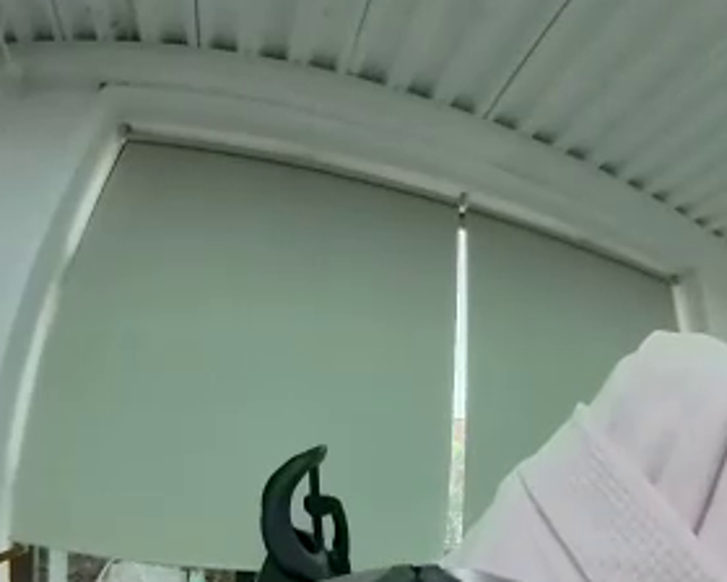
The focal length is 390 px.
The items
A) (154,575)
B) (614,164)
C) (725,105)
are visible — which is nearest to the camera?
(154,575)

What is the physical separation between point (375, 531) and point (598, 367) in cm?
151.7

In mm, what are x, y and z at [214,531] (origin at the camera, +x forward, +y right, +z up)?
(1255, -584, -866)

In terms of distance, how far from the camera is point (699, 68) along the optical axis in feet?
4.735

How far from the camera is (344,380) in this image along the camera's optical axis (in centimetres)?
160.9

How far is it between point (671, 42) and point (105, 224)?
2672 mm

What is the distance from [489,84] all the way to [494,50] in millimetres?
194

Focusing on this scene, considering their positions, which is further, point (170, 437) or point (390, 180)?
point (390, 180)

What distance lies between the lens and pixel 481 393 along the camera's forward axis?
5.633ft

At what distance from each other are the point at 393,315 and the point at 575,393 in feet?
3.494

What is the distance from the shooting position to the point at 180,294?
1617 millimetres

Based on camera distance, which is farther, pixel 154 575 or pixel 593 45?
pixel 593 45

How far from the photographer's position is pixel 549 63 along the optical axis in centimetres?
169.1

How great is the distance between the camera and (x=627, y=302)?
2.203 metres

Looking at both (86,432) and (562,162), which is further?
(562,162)

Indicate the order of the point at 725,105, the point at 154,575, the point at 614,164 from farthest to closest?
the point at 614,164 > the point at 725,105 > the point at 154,575

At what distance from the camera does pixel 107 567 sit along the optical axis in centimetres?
116.8

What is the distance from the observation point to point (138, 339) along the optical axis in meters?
1.503

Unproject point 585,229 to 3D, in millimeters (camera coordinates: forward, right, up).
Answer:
(2200, 1336, 418)

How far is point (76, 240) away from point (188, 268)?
54.6 cm

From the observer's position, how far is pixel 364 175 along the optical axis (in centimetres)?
205.7

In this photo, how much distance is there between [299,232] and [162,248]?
0.615m

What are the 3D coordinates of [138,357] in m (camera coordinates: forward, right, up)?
(1.471, -0.903, -0.234)
